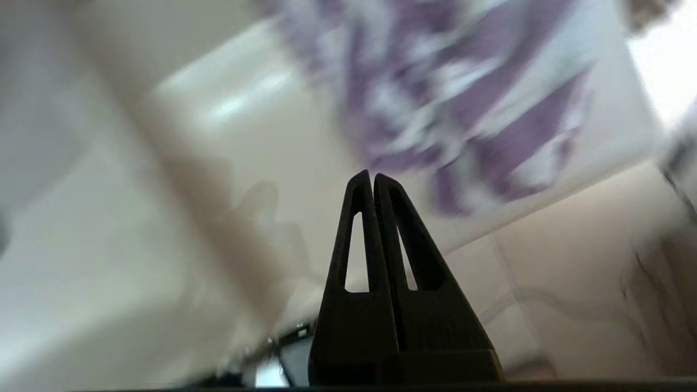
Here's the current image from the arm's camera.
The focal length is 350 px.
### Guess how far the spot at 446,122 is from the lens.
About 0.256 m.

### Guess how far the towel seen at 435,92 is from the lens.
About 0.253 m.

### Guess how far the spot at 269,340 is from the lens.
About 0.374 m.

